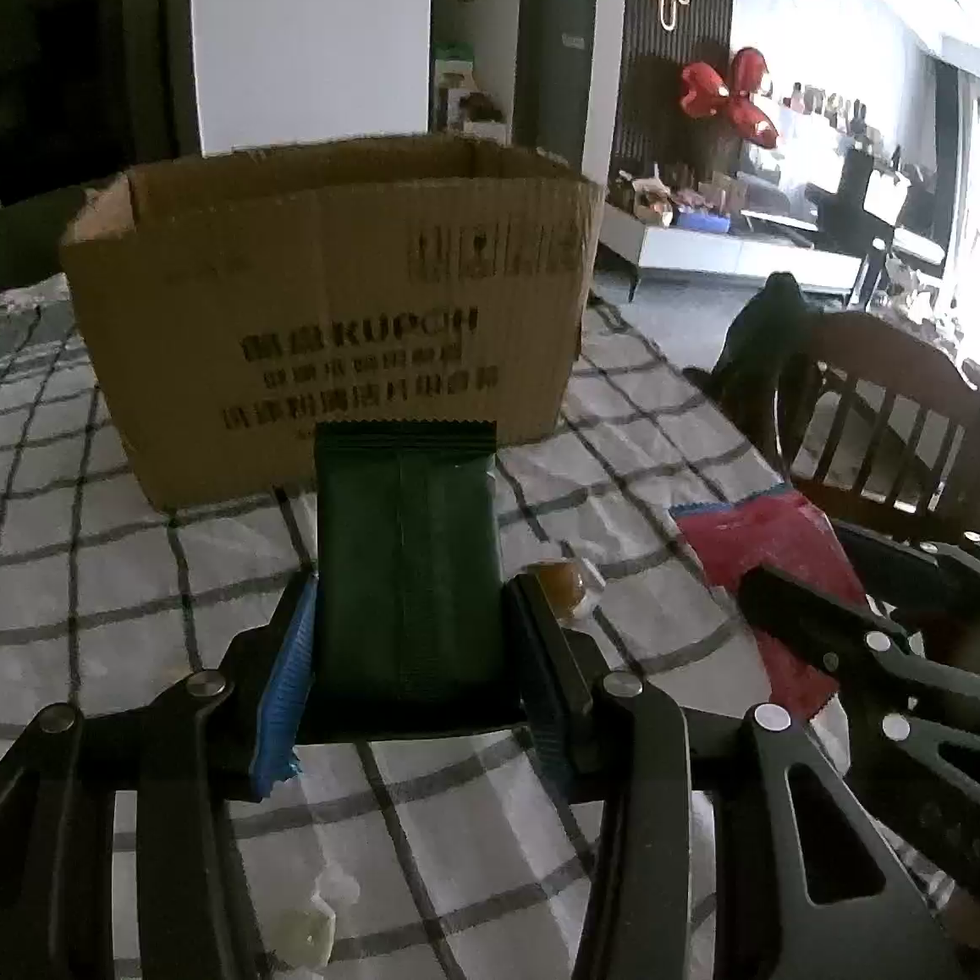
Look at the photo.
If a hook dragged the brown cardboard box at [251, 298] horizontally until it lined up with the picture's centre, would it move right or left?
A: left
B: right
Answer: B: right
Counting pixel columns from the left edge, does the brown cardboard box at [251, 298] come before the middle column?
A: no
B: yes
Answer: B: yes
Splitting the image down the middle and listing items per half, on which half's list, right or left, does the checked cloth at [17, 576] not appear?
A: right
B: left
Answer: A: right
